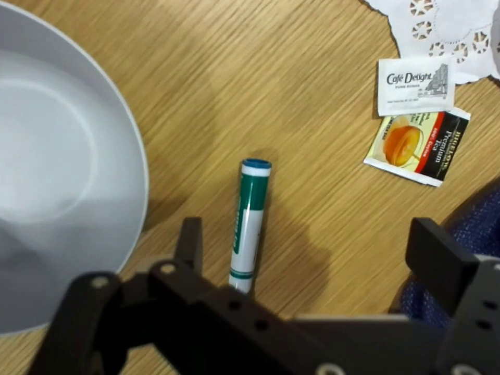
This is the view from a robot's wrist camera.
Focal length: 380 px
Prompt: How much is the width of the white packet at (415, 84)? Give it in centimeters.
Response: 3.6 centimeters

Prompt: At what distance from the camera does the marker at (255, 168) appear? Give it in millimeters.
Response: 245 millimeters

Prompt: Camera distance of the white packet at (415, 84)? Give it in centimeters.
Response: 25.7 centimeters

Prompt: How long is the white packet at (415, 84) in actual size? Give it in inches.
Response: 2.1 inches

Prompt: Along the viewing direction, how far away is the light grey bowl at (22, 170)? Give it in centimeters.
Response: 23.5 centimeters

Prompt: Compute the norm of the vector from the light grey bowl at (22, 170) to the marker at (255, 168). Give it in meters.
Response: 0.145 meters

